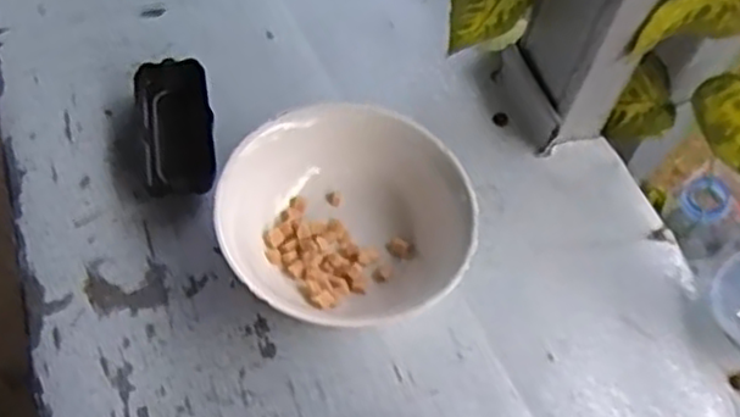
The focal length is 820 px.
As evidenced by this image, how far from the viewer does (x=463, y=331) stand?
0.52 metres

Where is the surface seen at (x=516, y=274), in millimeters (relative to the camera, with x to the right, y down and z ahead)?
(93, 42, 553)

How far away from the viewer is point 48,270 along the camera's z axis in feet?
1.68

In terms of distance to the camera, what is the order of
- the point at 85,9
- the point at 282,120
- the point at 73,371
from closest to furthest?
1. the point at 73,371
2. the point at 282,120
3. the point at 85,9

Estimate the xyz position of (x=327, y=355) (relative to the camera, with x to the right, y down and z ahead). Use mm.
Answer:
(-27, 89, 505)

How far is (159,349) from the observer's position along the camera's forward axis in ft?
1.62

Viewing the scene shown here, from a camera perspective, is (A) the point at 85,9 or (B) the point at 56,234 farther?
(A) the point at 85,9

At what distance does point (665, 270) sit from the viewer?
56.3 centimetres

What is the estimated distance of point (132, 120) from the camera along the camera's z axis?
57.7cm

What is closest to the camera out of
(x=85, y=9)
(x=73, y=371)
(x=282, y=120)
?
(x=73, y=371)

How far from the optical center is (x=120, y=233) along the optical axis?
529mm

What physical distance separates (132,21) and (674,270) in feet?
1.43

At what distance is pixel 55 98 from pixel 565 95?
36.2 cm

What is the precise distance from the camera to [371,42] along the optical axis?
653mm

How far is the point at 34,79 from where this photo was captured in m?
0.59

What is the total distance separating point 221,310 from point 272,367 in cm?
5.0

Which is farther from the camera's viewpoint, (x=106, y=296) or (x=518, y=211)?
(x=518, y=211)

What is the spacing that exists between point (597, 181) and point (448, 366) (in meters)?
0.18

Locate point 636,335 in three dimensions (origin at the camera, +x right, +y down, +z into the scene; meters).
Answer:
(0.161, 0.078, 0.537)

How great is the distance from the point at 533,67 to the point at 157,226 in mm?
290

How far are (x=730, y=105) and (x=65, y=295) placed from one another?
17.69 inches

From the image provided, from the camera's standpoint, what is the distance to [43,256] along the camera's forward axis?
20.35 inches

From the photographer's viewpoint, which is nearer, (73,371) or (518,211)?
(73,371)
